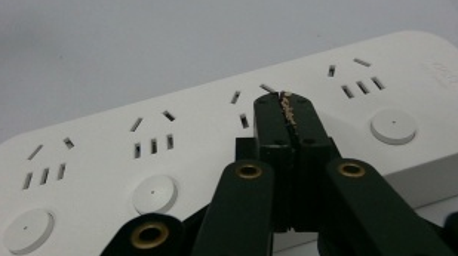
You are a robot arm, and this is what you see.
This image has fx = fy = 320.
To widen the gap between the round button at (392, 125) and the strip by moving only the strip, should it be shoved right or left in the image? left
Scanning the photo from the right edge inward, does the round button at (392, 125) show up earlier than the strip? yes
